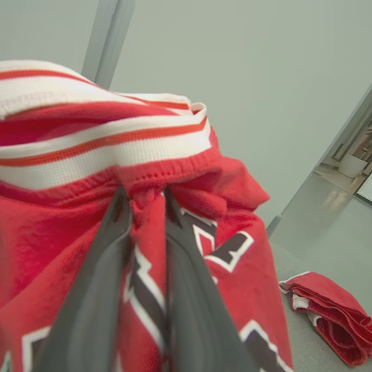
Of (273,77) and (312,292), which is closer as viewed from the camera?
(312,292)

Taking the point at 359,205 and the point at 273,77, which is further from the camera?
the point at 359,205

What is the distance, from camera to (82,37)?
468 millimetres

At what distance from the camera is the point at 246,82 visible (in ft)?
2.509

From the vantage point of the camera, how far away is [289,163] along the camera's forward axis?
43.65 inches

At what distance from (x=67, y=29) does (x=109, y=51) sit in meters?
0.095

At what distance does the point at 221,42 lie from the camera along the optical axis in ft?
2.138

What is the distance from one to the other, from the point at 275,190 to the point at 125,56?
85.3 centimetres

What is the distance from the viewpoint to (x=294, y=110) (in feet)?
3.095

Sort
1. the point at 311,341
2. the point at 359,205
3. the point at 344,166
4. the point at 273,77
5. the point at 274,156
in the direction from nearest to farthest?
the point at 311,341
the point at 273,77
the point at 274,156
the point at 359,205
the point at 344,166

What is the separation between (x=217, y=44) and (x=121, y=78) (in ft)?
0.871

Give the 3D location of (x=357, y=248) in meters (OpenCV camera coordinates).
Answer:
(1.373, 0.503, 2.326)

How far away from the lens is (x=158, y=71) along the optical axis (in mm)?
602

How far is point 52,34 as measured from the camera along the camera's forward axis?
0.435 m

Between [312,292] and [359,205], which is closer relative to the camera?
[312,292]

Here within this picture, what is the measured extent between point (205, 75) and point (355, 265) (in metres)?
1.951

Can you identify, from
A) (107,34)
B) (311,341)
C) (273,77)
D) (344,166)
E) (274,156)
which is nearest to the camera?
(311,341)

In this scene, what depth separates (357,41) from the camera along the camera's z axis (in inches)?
36.18

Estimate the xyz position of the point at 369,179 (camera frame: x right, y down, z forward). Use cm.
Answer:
(254.8, -9.6, 403.8)

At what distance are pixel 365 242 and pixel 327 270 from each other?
3.327 ft

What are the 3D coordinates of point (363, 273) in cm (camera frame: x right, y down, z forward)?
(119.8, 59.9, 196.5)

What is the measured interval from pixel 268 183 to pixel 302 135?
0.722 feet

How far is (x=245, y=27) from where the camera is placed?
667mm
